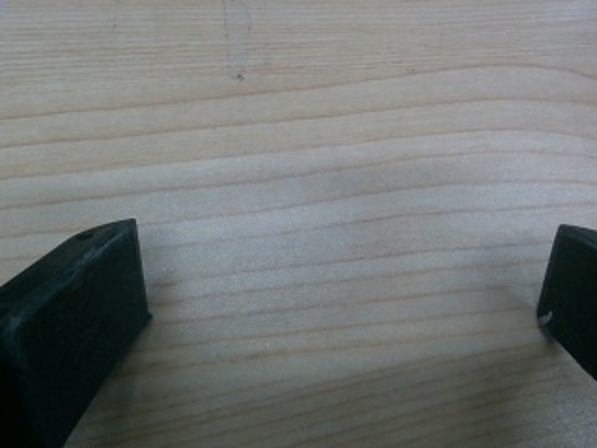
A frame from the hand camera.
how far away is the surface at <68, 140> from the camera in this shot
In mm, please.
It's roughly 119 mm from the lens.
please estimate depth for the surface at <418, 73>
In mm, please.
Around 128 mm.
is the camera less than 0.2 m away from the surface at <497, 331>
Yep
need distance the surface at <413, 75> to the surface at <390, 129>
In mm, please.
My estimate is 23 mm.
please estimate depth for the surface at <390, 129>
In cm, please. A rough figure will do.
12 cm, roughly.
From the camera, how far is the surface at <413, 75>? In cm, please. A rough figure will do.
That's 13 cm.
